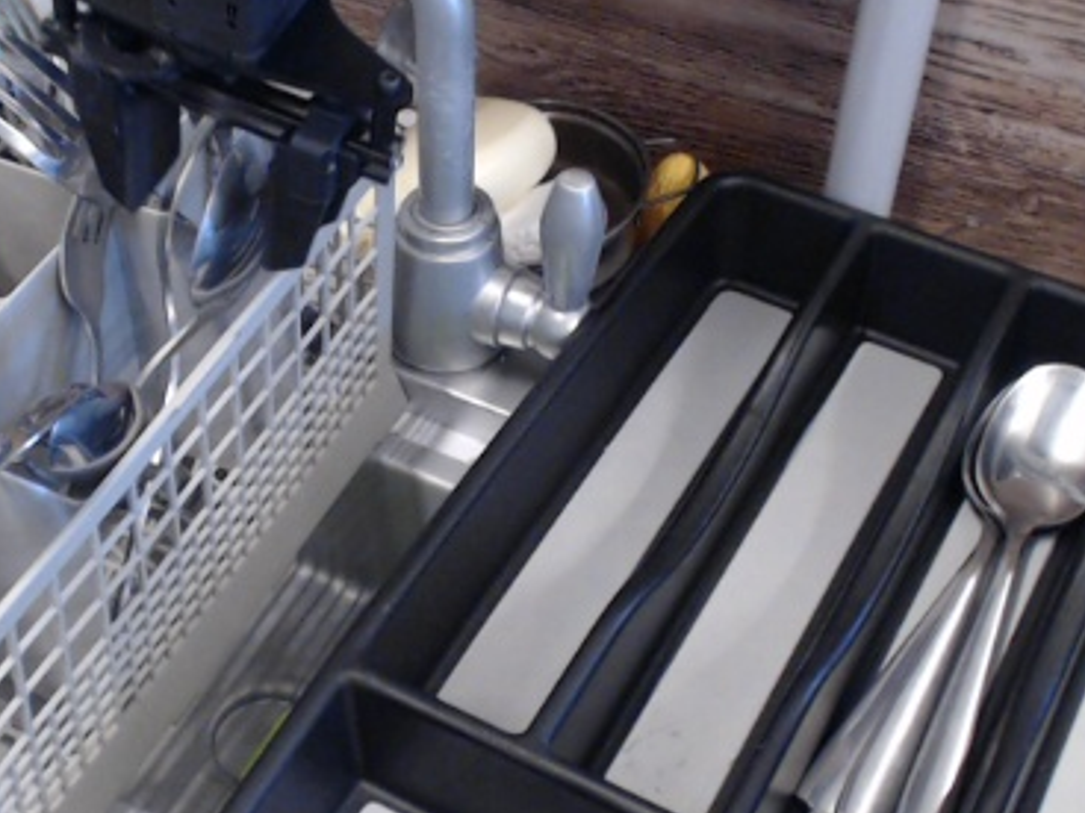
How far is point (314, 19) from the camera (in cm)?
45.0
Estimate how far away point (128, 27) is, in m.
0.460
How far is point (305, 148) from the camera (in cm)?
44.5
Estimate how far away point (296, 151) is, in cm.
44.6
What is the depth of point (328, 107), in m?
0.447
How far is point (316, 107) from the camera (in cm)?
44.6
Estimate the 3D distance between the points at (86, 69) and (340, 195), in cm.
7.5
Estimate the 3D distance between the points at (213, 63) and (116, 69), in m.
0.033
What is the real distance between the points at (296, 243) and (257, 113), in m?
0.036
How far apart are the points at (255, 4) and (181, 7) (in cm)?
2.1
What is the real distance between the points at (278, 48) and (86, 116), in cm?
6.1
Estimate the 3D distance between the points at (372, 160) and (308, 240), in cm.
3.3
